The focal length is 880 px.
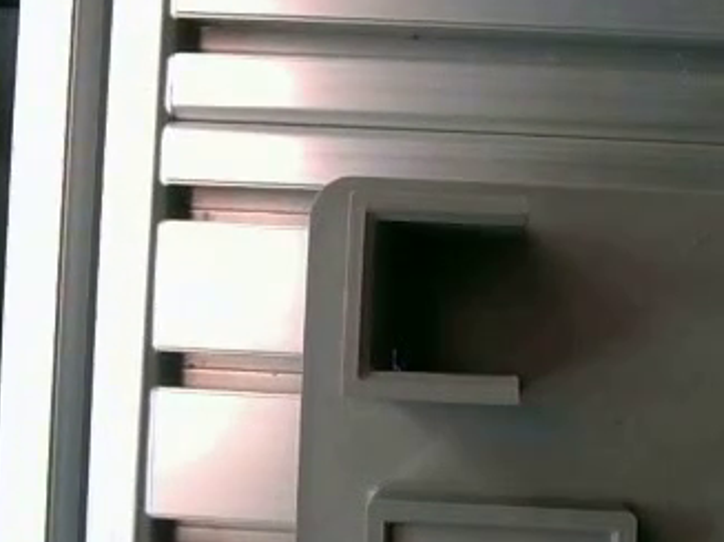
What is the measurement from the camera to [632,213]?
0.645ft

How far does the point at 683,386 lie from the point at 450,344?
5.4 centimetres

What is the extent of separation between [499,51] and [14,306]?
0.432 feet

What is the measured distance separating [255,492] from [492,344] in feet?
0.219

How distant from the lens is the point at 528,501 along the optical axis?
19.4 centimetres

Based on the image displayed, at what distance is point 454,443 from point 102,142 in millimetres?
112

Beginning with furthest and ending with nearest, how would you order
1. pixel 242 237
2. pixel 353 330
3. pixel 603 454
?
pixel 242 237
pixel 603 454
pixel 353 330

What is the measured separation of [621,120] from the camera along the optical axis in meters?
0.206

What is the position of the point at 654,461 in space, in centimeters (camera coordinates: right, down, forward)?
(6.6, 4.3, 19.2)

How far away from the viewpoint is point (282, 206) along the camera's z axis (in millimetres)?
216

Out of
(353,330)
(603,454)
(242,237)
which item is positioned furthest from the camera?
(242,237)

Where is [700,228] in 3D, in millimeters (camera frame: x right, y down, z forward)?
(77, -10, 194)

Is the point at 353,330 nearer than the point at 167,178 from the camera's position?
Yes

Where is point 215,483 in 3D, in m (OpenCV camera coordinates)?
(-0.035, 0.051, 0.211)

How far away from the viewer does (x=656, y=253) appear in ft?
0.640

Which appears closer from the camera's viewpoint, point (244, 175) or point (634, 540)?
point (634, 540)

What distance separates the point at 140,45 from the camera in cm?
22.0

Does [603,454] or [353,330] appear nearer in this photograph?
[353,330]

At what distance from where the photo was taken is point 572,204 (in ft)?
0.651

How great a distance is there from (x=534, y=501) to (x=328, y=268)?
7.1cm

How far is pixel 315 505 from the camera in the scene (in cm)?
20.0

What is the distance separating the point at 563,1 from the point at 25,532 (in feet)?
0.594

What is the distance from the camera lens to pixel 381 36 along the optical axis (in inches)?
8.47
